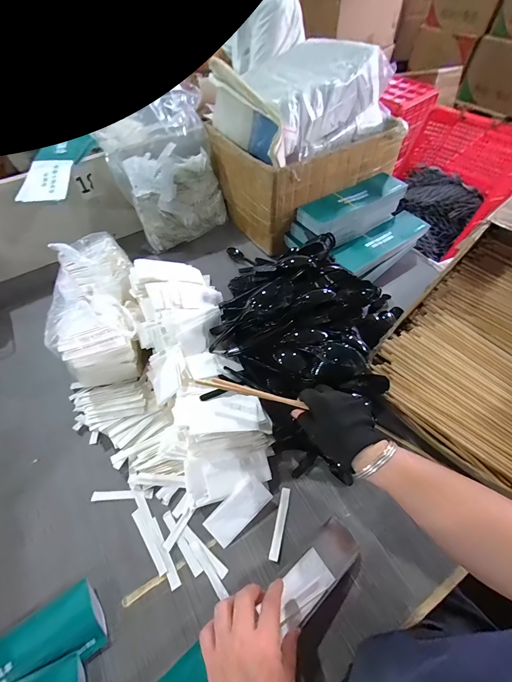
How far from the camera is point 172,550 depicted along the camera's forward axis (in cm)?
40.7

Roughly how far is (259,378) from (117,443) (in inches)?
9.86

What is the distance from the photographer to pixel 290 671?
0.945 ft

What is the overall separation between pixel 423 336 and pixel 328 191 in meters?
0.42

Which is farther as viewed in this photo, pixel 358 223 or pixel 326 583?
pixel 358 223

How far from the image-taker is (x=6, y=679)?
33.3cm

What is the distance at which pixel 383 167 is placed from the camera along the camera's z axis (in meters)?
0.77

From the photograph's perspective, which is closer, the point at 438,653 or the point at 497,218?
the point at 438,653

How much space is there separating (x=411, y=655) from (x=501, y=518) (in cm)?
14.8

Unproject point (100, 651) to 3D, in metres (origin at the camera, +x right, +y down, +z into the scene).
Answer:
(-0.186, 0.373, 0.350)

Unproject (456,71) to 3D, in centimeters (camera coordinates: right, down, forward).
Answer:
(114.1, -153.2, 168.9)

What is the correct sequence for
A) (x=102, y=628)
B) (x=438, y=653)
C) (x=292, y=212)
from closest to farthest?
(x=438, y=653)
(x=102, y=628)
(x=292, y=212)

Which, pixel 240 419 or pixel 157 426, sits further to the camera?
pixel 157 426

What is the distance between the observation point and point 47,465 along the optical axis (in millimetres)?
482

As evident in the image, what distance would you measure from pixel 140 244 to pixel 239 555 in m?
0.77

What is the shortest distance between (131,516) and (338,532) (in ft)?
0.98

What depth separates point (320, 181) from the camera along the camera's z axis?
0.67 m

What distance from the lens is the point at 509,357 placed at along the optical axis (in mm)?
458

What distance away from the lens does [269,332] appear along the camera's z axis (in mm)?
468

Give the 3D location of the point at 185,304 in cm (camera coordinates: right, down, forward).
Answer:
(-12.6, -6.4, 52.8)

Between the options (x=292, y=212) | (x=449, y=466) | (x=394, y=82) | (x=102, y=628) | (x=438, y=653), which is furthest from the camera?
(x=394, y=82)

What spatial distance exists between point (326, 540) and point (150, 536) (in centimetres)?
24.8

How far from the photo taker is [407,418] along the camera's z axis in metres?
0.46
